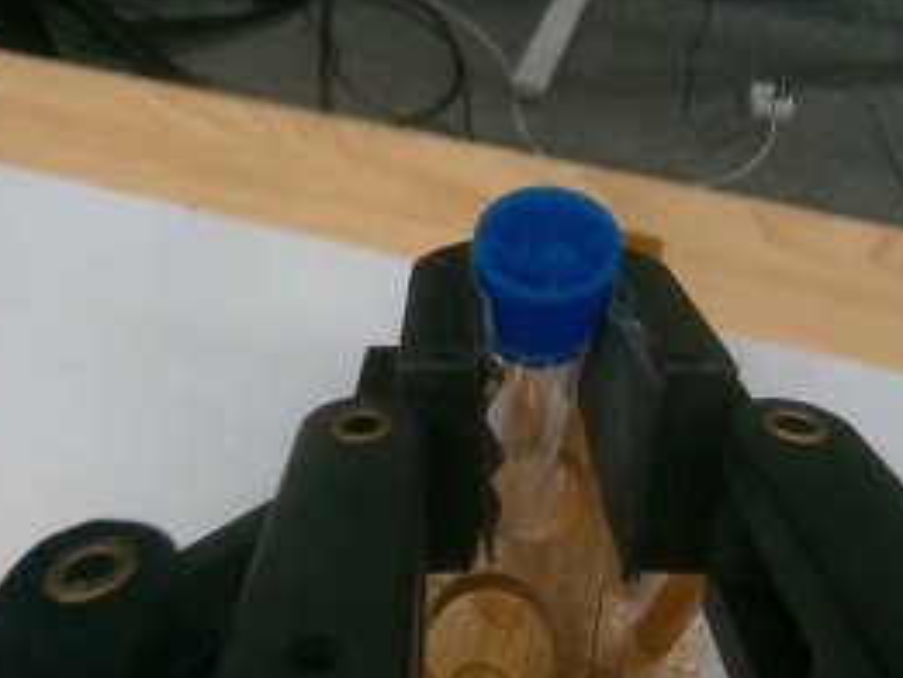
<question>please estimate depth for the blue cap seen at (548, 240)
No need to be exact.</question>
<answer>roughly 0.09 metres</answer>
